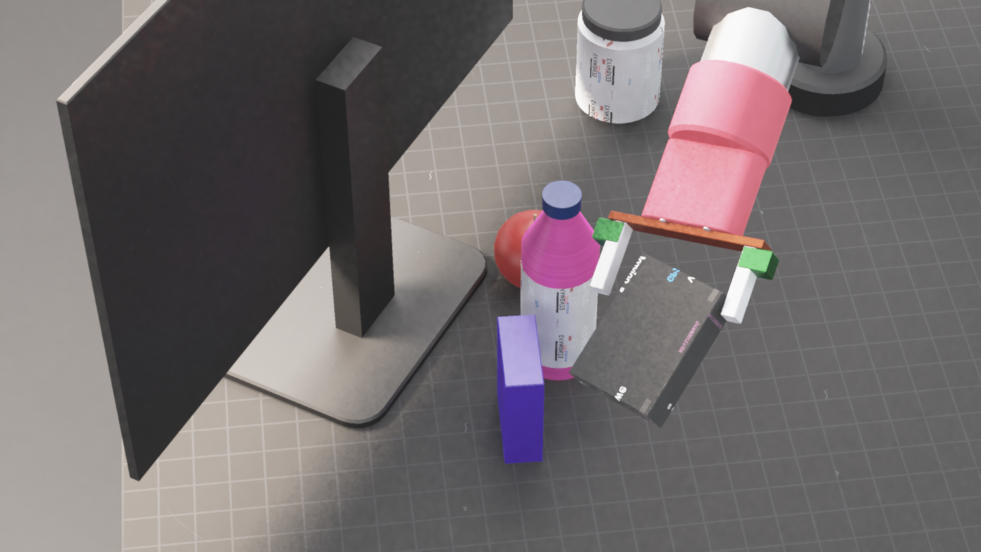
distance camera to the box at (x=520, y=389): 165 cm
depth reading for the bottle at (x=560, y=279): 168 cm
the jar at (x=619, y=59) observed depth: 192 cm
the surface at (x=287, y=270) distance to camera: 168 cm
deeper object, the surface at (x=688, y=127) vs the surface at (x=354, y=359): The surface at (x=354, y=359)
